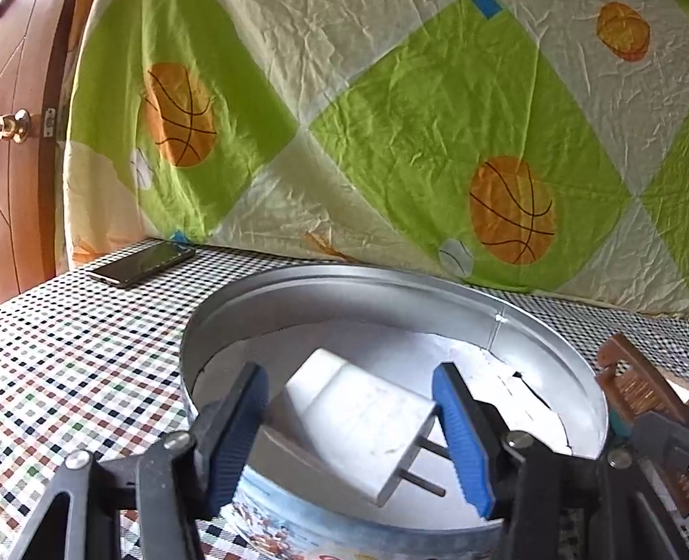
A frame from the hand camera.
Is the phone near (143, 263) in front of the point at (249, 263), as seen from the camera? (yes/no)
yes
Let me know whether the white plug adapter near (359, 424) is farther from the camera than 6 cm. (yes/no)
yes
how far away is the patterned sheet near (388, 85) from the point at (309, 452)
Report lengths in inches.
18.3 in
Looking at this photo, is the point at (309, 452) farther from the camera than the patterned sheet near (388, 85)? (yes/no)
no
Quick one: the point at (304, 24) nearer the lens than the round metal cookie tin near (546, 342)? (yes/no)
no
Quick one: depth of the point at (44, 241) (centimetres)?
50.0 cm
